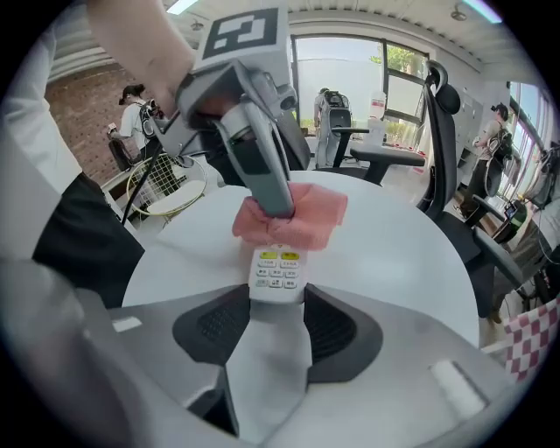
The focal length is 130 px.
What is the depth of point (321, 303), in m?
0.078
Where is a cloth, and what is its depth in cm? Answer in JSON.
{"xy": [311, 214], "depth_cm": 11.5}
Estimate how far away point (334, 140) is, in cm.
181.4
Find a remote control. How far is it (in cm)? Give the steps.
Location: (277, 270)
Endpoints: (250, 272), (305, 277)
Span in pixels = sqrt((305 - 250)^2 + (277 - 272)^2) = 55 px
Actual span ≈ 4.8 cm
Depth = focal length * actual span / span in pixels = 130 * 4.8 / 55 = 11.3 cm
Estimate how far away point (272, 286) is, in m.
0.103
